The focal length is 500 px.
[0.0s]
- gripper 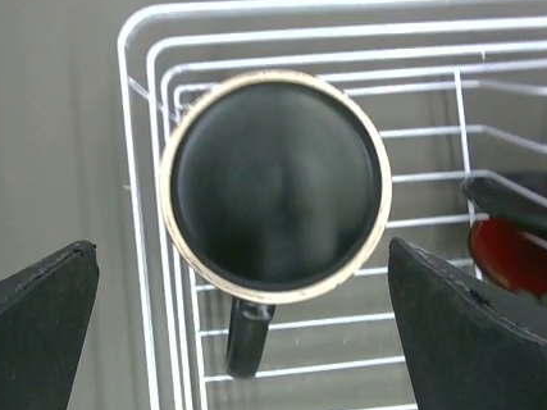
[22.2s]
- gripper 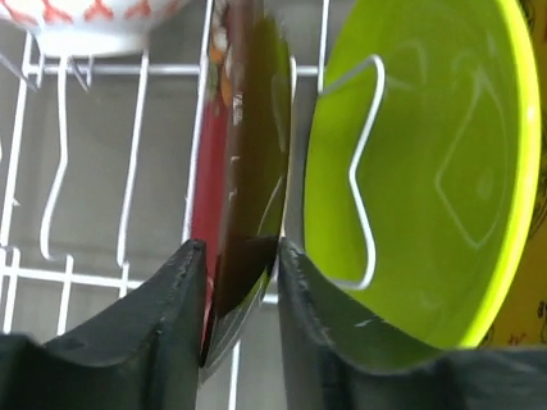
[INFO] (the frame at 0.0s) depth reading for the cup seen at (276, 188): 0.220 metres
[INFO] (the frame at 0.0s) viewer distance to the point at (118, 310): 0.337 metres
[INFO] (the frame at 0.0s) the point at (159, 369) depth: 0.339 metres
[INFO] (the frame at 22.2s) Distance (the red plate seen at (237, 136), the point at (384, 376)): 0.094 metres
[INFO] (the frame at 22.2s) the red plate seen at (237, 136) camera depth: 0.130 metres
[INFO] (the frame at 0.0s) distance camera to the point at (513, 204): 0.291 metres
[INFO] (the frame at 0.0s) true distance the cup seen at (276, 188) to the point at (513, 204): 0.152 metres
